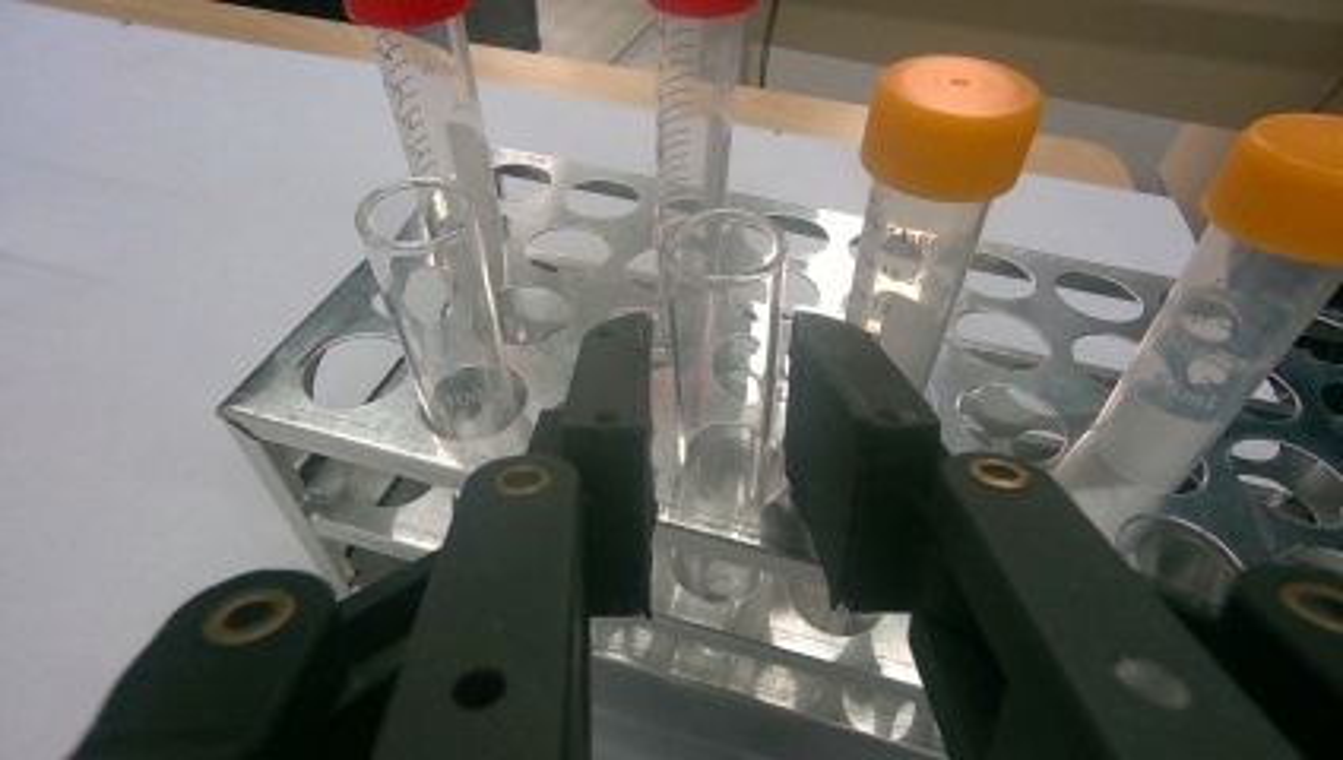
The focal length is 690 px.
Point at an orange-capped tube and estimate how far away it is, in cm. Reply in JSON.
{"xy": [954, 109], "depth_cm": 8.1}
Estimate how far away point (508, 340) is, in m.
0.13
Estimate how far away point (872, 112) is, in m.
0.09
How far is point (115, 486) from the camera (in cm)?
18.7
